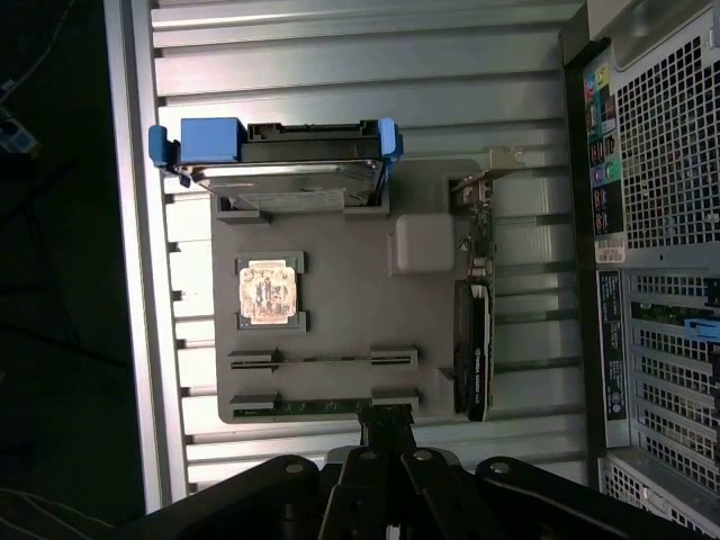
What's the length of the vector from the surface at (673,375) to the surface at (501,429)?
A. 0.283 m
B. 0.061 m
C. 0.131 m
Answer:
C
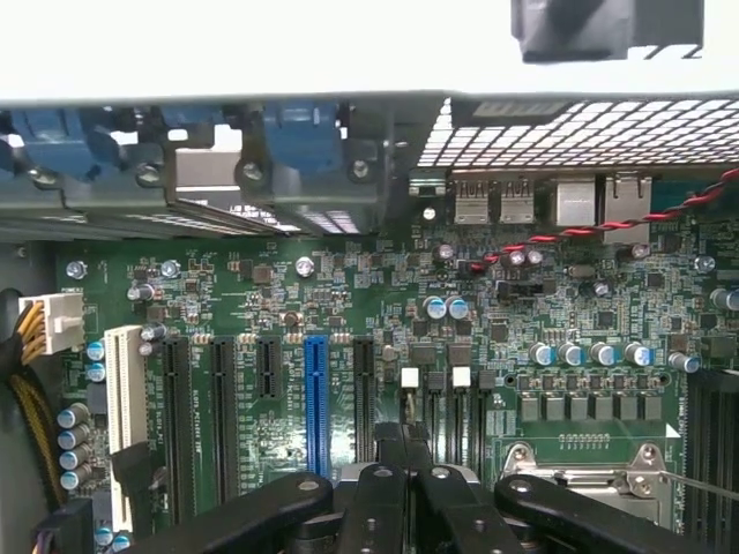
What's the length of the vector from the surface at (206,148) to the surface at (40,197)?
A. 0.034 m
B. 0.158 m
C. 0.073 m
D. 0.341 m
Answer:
A
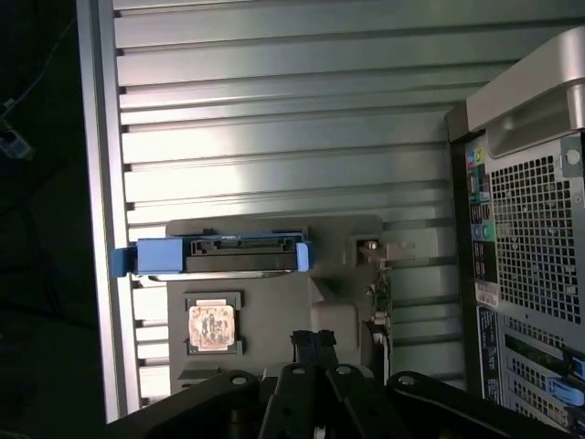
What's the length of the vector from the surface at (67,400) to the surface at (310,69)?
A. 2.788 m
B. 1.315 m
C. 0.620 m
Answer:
B
